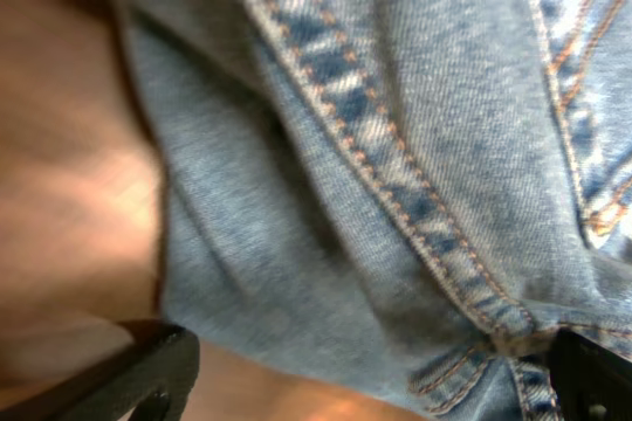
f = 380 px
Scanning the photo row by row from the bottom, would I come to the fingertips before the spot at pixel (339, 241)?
Yes.

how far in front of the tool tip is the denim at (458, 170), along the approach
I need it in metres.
Looks like 0.015 metres.

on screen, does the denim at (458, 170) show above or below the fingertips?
In the picture, the denim at (458, 170) is above the fingertips.

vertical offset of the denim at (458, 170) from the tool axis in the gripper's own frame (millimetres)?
It's 41 millimetres up.

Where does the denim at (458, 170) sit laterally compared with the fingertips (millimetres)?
Around 21 millimetres right.

